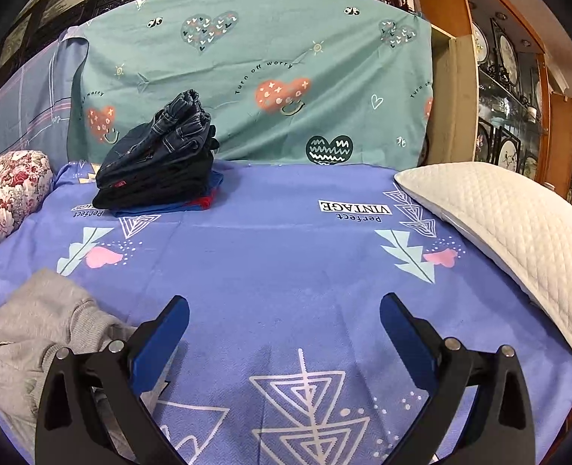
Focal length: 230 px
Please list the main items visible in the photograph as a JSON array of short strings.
["blue-purple printed bedsheet", "stack of folded dark clothing", "crumpled grey-beige cloth", "cream quilted item", "pale green cloth with heart prints", "red and white patterned cushion-like item", "wooden cabinet with decorated glass", "two black gripper fingers with blue pads"]
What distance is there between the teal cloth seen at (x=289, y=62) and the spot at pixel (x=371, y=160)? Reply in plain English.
Close to 15.8 inches.
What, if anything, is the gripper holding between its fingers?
Nothing between its fingers
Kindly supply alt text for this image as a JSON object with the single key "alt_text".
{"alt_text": "A bed with a blue-purple printed sheet, a stack of folded dark clothes, and a crumpled grey-beige cloth, viewed from behind two black gripper fingers."}
